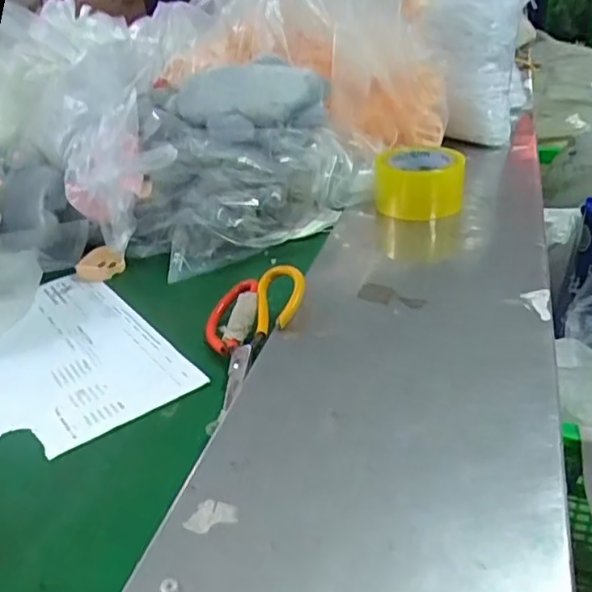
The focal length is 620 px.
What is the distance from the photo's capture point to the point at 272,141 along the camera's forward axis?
0.752 m

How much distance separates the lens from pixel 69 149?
0.724 meters

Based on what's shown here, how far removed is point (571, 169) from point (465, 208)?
2.153ft

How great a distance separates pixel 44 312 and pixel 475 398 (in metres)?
0.448

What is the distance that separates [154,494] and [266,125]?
490 mm

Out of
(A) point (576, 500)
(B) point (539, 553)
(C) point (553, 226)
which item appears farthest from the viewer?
(C) point (553, 226)

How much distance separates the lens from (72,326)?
631 millimetres

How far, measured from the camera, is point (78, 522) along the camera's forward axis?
417 mm

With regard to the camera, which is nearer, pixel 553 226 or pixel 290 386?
pixel 290 386

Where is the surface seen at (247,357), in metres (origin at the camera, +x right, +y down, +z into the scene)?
(-0.042, 0.053, 0.535)

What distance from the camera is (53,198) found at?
2.462ft

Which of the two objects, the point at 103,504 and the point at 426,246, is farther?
the point at 426,246

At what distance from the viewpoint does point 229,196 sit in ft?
2.363

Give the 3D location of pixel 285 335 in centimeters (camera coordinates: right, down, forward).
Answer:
(-0.9, 3.5, 55.0)

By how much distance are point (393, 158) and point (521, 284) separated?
23.5 cm

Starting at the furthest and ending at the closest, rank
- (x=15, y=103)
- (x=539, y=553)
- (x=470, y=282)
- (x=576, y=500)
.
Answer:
(x=15, y=103), (x=576, y=500), (x=470, y=282), (x=539, y=553)

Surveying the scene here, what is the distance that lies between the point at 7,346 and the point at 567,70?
72.43 inches

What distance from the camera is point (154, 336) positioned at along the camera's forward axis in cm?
60.9

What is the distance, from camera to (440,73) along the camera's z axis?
82.1cm

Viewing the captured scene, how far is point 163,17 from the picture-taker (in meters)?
1.054

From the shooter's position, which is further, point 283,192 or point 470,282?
point 283,192

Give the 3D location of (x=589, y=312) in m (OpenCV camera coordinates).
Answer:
(0.431, 0.024, 0.909)

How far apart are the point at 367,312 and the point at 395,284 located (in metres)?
0.066
